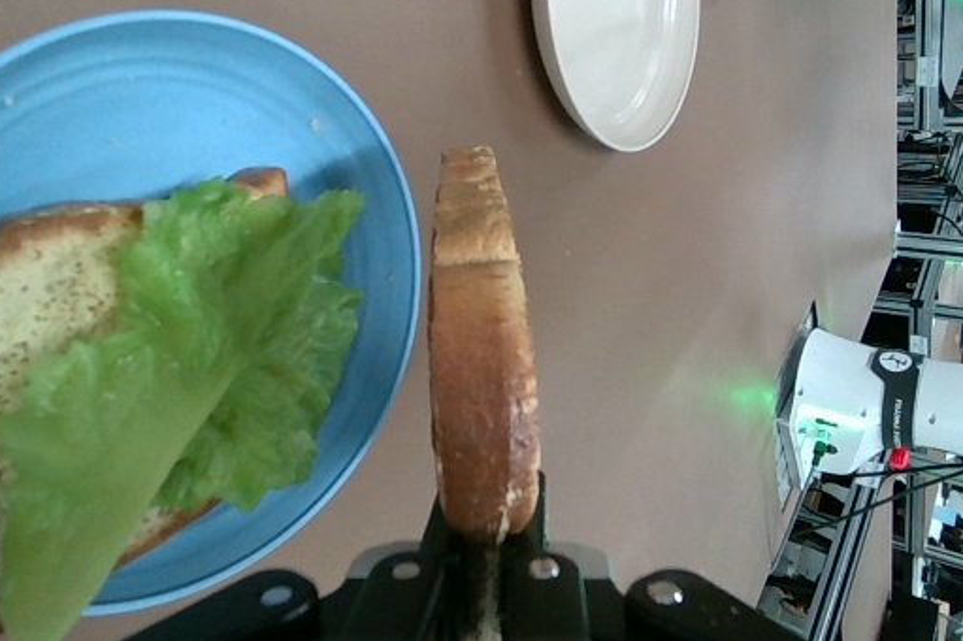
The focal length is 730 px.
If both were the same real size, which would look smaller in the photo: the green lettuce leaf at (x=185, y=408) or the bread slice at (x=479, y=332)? the green lettuce leaf
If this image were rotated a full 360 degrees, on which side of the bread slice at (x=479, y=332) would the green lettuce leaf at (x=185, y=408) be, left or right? left
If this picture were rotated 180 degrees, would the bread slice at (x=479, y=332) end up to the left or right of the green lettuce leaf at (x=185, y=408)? left
